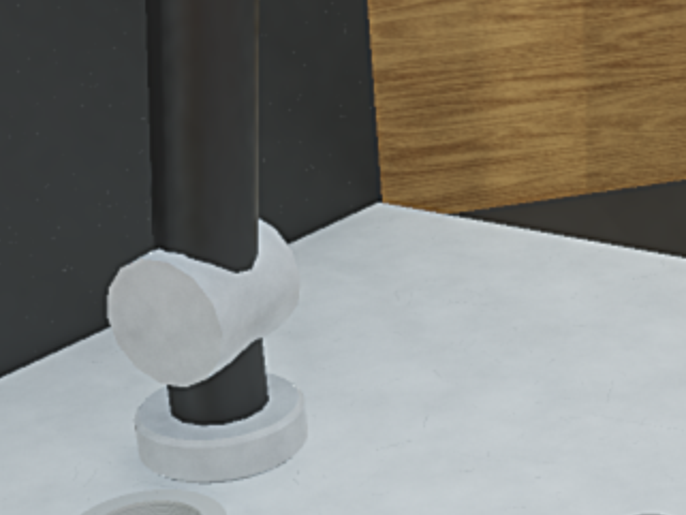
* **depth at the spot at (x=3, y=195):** 1.271 m
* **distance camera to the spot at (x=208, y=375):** 1.055 m
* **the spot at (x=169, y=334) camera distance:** 1.059 m
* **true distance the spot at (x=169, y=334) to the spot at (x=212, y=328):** 0.038 m
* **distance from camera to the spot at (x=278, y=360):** 1.282 m
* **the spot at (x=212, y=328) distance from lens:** 1.038 m
